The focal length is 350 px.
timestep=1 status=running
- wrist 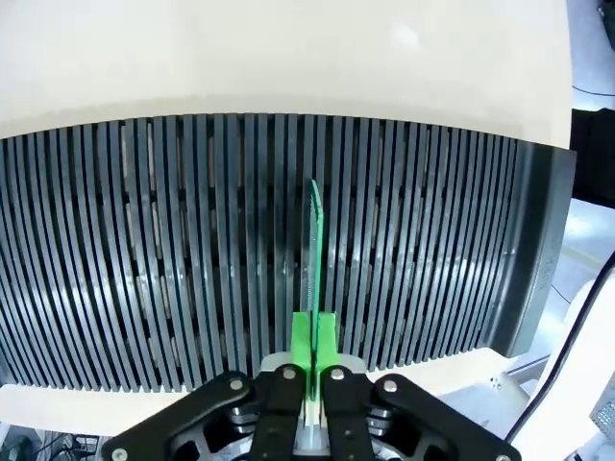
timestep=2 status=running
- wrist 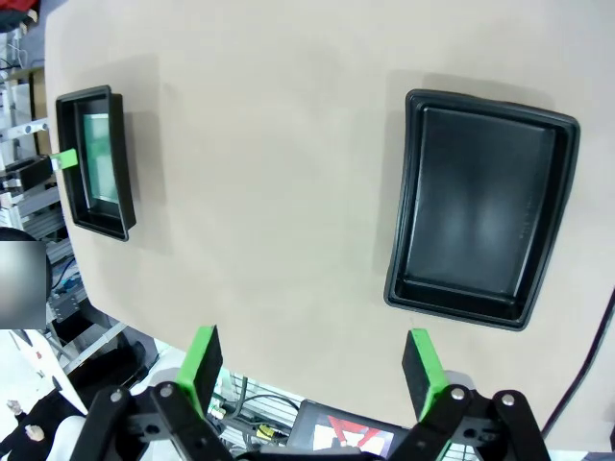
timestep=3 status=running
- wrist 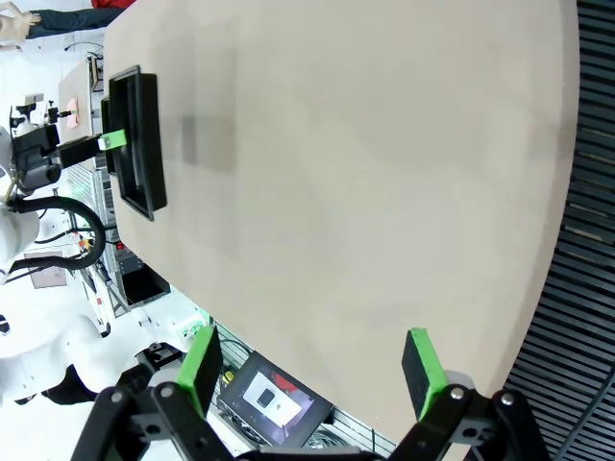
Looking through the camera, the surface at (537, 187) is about 197 mm away.
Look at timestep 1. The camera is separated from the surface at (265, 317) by 208 mm.
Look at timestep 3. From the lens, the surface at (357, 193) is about 304 mm away.
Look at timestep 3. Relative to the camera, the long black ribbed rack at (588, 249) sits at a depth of 164 mm.
